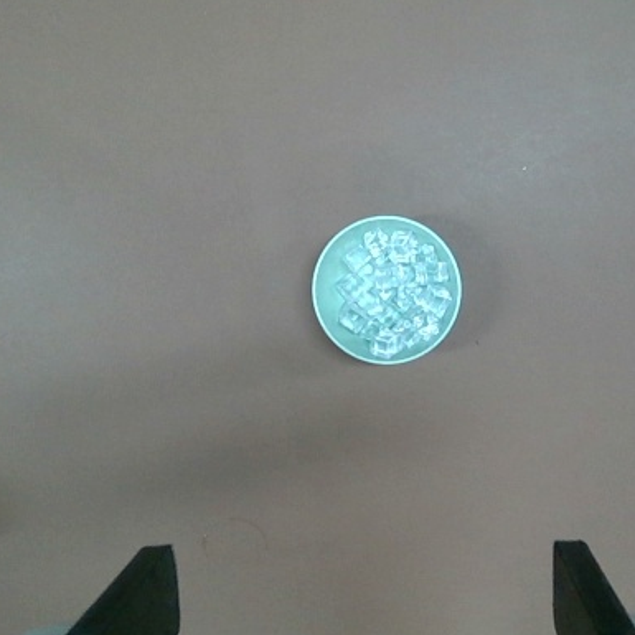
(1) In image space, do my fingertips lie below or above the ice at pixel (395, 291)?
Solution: below
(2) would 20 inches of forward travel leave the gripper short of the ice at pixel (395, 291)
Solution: no
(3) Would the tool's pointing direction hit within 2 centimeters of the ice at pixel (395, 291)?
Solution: no
